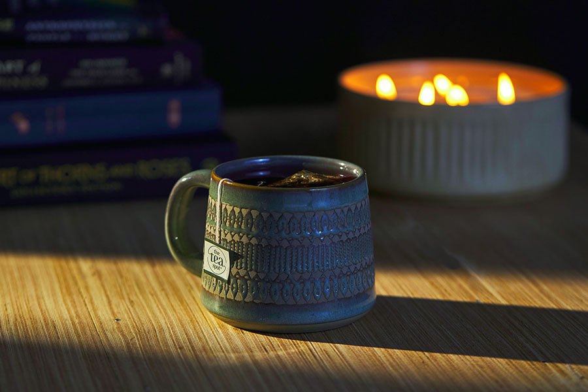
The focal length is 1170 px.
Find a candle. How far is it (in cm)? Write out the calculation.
Location: (455, 127)
Opposite edges: (341, 119), (566, 135)
Size in pixels = sqrt((566 - 341)**2 + (135 - 119)**2) = 226 px
Actual size ~ 17.8 cm
Distance = focal length * actual size / size in pixels = 1170 * 17.8 / 226 = 92.2 cm
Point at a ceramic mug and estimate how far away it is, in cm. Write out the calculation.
Location: (279, 244)
Opposite edges: (167, 210), (373, 273)
Size in pixels = sqrt((373 - 167)**2 + (273 - 210)**2) = 215 px
Actual size ~ 12.4 cm
Distance = focal length * actual size / size in pixels = 1170 * 12.4 / 215 = 67.5 cm
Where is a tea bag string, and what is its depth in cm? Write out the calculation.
Location: (219, 206)
Opposite edges: (217, 243), (222, 178)
Size in pixels = sqrt((222 - 217)**2 + (243 - 178)**2) = 65 px
Actual size ~ 3.7 cm
Distance = focal length * actual size / size in pixels = 1170 * 3.7 / 65 = 66.6 cm
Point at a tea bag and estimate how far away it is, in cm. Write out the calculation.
Location: (308, 180)
Opposite edges: (264, 184), (348, 178)
Size in pixels = sqrt((348 - 264)**2 + (184 - 178)**2) = 84 px
Actual size ~ 5.0 cm
Distance = focal length * actual size / size in pixels = 1170 * 5.0 / 84 = 69.6 cm
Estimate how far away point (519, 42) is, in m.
1.22
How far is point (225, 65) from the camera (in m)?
1.23
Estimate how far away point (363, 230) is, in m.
0.69
